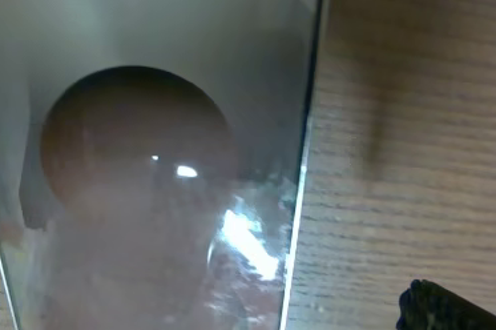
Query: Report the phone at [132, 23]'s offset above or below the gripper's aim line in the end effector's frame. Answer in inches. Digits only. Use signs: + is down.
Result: -2.2
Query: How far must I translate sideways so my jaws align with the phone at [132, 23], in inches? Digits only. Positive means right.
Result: -0.5
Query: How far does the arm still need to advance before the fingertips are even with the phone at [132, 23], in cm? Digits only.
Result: 2.0
